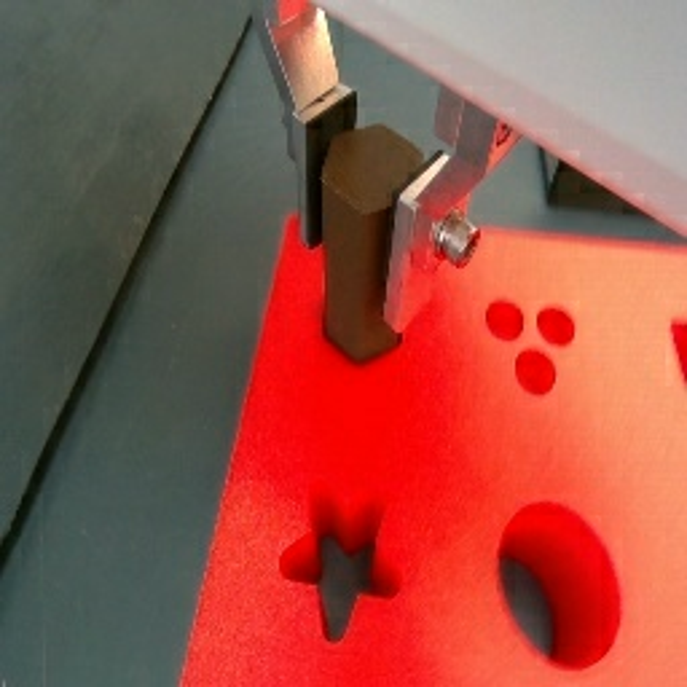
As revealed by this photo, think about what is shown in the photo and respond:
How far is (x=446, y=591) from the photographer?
124mm

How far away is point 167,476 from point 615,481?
181mm

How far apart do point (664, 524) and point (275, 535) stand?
123 mm

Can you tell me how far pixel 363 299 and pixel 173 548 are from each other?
0.391ft

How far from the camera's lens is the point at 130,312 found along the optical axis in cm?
24.0

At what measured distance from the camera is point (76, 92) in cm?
24.5

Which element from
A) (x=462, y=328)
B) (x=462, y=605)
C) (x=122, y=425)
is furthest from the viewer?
(x=122, y=425)

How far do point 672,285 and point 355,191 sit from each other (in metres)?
0.139

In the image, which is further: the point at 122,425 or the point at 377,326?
the point at 122,425

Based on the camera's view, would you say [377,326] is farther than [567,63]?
Yes

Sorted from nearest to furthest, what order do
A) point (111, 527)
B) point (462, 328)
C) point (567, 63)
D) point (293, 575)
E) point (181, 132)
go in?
point (567, 63) < point (293, 575) < point (462, 328) < point (111, 527) < point (181, 132)

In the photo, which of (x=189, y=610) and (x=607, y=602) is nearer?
(x=607, y=602)

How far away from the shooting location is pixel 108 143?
0.253 metres

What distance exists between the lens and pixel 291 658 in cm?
11.8

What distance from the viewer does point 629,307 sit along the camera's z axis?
16.4 cm

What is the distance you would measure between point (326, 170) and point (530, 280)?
9.6 cm

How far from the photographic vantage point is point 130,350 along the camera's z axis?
22.8 centimetres

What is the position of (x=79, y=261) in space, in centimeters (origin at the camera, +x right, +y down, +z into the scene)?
(-13.8, -3.4, 22.5)

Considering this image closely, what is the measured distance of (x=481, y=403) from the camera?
150 mm

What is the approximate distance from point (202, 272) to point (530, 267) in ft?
0.586

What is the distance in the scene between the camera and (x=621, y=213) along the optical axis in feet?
0.859

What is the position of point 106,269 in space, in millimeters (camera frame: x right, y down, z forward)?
(-129, -32, 234)

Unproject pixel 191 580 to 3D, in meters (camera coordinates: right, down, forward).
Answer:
(-0.060, 0.074, 0.175)
